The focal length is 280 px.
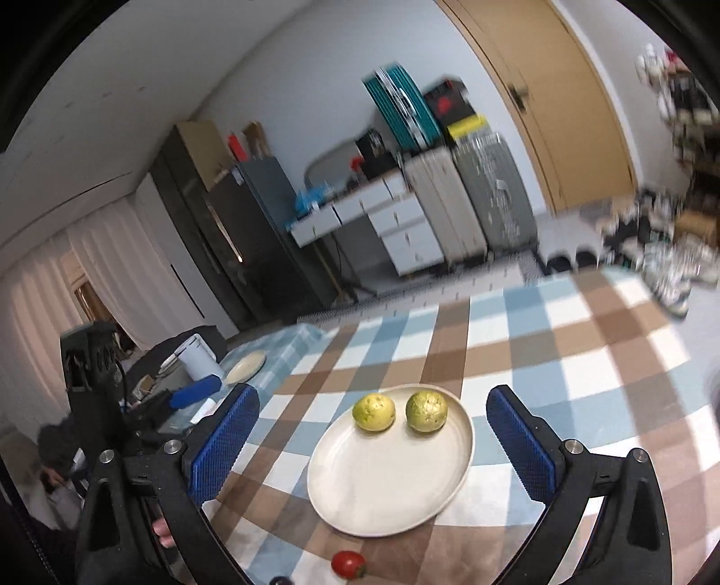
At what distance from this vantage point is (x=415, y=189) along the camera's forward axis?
61.27 inches

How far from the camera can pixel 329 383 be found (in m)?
0.488

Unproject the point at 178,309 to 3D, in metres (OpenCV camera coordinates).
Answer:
(-2.411, -0.022, 2.832)

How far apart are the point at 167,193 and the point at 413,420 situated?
3.245 metres

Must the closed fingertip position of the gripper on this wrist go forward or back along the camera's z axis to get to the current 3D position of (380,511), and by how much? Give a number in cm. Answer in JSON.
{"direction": "forward", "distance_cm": 9.4}

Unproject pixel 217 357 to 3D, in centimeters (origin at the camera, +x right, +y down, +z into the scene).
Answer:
(-102.1, 29.9, 159.7)

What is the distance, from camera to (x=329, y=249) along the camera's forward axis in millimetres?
2398

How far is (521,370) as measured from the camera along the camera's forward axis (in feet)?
0.977

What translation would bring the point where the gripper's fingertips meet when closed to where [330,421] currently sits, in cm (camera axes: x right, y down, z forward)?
(-6.5, 13.1, 26.4)

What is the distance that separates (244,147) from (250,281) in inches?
52.92

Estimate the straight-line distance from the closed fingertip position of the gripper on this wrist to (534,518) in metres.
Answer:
0.187

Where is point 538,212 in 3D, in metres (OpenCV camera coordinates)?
(1.293, -0.769, 1.770)

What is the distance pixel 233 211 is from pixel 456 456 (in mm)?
2363

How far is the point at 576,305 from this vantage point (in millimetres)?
327

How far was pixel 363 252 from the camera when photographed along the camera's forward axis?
2.395m

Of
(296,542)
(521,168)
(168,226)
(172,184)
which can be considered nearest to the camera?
(296,542)

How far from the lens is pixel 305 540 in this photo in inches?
8.67

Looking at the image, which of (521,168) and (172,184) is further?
(172,184)

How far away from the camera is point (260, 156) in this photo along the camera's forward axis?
2045mm

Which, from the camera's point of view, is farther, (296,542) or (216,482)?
(296,542)

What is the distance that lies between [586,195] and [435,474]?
7.637ft

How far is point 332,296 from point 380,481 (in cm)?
215.7

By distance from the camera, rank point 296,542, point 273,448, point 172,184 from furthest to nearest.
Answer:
point 172,184, point 273,448, point 296,542

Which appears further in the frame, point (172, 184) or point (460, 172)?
point (172, 184)

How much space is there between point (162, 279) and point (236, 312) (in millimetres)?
1174

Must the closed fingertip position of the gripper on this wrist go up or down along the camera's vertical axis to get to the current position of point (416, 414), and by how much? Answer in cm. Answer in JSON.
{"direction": "down", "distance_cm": 7.2}

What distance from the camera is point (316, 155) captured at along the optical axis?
2.047 metres
